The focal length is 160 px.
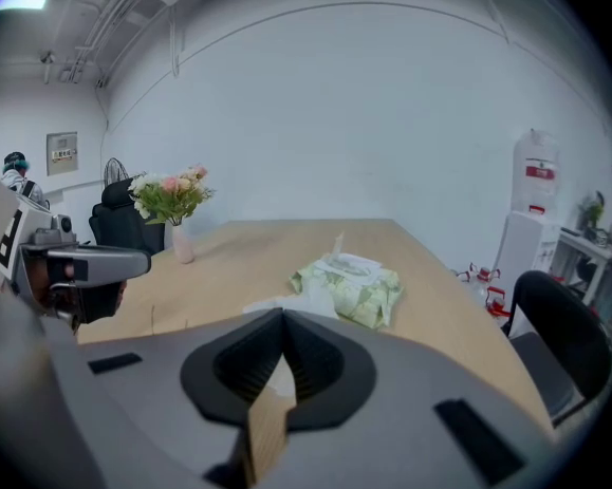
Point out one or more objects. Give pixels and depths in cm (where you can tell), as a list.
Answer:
- wipe (290, 304)
- pack (353, 286): 23.3 cm

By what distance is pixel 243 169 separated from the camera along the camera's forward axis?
86.2 centimetres

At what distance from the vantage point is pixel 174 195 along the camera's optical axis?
0.333 m

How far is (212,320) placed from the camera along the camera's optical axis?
0.246m

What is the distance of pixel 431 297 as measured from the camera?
274mm

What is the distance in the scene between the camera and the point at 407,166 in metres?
0.689

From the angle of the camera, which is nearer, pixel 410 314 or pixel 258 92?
pixel 410 314

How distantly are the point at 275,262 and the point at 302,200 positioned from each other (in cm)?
52.1

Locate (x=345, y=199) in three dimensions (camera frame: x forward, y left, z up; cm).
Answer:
(81.7, -21.0, 23.8)

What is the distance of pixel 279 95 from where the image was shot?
66.1 centimetres

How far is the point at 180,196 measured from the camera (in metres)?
0.346

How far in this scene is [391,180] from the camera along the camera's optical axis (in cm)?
73.2

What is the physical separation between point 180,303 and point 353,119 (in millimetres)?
991

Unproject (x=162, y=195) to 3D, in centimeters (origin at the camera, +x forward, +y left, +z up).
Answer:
(32.3, 39.2, 13.0)

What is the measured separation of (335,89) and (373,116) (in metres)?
0.243

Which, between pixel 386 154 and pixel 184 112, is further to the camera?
pixel 184 112

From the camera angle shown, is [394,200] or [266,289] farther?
[394,200]

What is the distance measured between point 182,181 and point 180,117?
1.110 m
